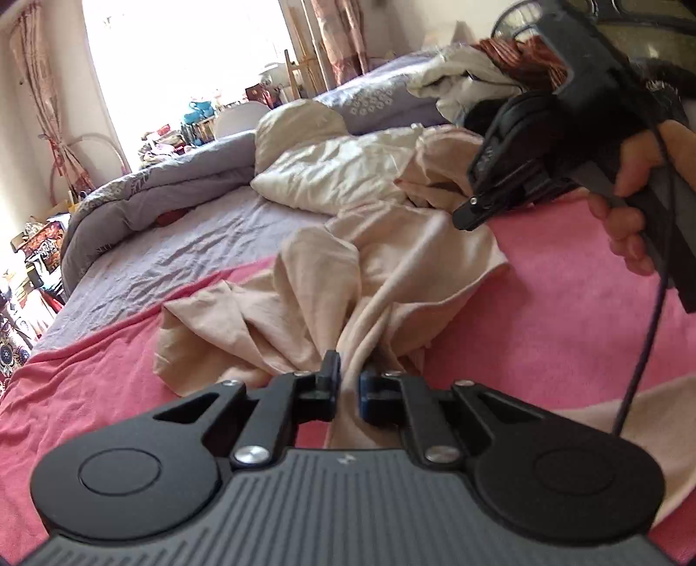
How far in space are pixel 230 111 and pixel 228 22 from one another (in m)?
1.604

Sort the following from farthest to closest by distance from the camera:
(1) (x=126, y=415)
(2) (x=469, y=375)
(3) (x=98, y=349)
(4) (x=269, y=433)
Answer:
(3) (x=98, y=349)
(1) (x=126, y=415)
(2) (x=469, y=375)
(4) (x=269, y=433)

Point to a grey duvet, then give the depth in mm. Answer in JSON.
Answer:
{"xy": [173, 191], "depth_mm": 799}

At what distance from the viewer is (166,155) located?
2.091 m

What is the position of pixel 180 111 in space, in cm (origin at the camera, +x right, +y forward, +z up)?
(-150.9, 231.9, 152.8)

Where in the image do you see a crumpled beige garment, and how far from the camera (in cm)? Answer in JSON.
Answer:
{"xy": [330, 287], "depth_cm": 22.2}

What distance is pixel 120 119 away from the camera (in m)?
1.804

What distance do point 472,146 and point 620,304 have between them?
273mm

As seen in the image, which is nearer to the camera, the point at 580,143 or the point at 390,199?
the point at 580,143

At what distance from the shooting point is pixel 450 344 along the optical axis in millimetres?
223

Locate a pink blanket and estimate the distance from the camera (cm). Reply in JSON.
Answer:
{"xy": [565, 330], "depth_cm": 19.7}

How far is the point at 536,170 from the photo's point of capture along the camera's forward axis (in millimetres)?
164

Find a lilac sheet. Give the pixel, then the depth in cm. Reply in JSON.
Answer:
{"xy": [195, 257], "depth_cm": 52.4}

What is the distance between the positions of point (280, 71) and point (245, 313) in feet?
7.724

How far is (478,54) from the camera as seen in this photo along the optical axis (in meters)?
0.556

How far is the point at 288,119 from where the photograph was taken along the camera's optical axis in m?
0.810

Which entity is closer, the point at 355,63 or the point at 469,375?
the point at 469,375

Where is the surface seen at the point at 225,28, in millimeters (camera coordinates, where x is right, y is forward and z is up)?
(-1110, 2087, 2289)

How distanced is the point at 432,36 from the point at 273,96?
1.211 meters

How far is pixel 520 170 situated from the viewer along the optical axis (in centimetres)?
16.6

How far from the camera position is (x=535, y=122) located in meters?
0.132

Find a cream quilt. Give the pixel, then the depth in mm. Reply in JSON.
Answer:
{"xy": [348, 170], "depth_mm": 522}
